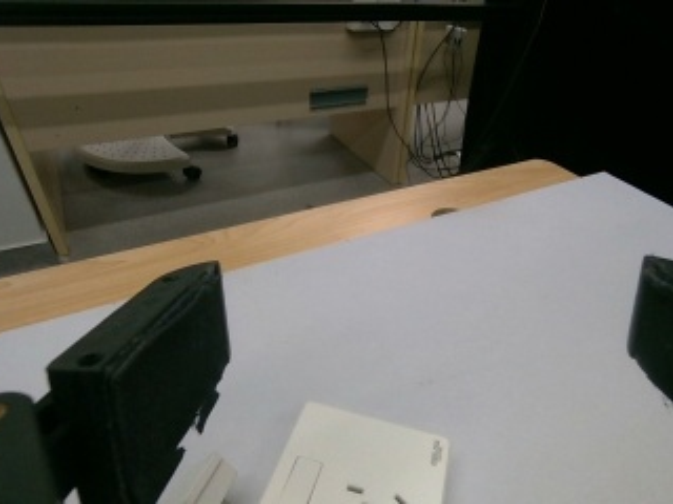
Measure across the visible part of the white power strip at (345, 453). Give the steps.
Physical size ≈ 8.7 cm
Opposite edges: (282, 453), (446, 453)
Size in the image = 446 - 282 = 164 px
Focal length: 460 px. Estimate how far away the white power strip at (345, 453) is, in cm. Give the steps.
Depth = focal length · physical size / size in the image = 460 · 8.7 / 164 = 24.4 cm
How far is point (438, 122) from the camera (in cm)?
174.8
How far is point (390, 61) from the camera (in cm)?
151.4
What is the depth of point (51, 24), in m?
0.778
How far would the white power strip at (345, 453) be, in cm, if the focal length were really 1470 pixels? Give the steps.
Depth = focal length · physical size / size in the image = 1470 · 8.7 / 164 = 78.0 cm
